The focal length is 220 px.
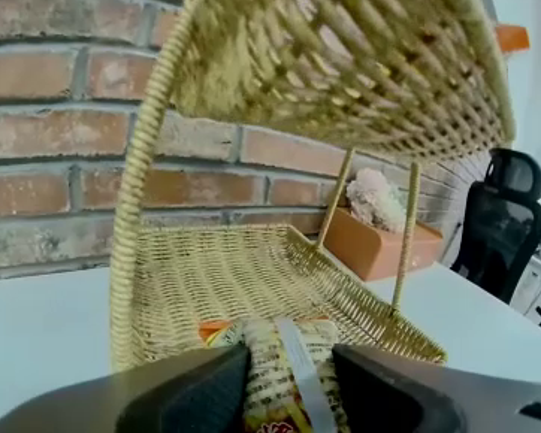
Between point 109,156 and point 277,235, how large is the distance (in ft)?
0.744

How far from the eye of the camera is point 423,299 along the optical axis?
30.5 centimetres

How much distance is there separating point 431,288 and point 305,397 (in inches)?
15.49

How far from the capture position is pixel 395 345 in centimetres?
16.7

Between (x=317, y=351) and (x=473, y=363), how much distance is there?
0.901 feet

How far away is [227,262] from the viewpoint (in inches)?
10.40

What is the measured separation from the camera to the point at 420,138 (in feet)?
0.256

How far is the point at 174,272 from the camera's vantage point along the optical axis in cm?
22.6

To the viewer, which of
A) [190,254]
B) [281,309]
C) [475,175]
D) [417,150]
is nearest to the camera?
[417,150]

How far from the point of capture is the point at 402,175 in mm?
559

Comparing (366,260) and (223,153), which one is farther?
(366,260)

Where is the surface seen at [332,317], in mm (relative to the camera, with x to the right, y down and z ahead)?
(64, 104, 213)

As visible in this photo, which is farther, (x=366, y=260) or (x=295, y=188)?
(x=295, y=188)

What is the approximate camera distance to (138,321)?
5.52 inches

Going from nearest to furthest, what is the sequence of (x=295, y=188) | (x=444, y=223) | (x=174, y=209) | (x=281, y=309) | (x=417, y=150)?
(x=417, y=150), (x=281, y=309), (x=174, y=209), (x=295, y=188), (x=444, y=223)

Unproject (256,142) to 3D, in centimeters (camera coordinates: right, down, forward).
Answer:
(-2.0, -10.1, 30.2)

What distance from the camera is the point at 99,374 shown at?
5.04 inches

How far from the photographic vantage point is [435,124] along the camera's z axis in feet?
0.223

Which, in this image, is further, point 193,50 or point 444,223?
point 444,223

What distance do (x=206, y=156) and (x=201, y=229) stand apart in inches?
3.55

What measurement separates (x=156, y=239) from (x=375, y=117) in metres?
0.239

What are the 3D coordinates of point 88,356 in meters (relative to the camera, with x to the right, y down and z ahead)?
(-0.153, 0.111, 0.138)

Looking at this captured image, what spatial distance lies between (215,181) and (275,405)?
262 millimetres
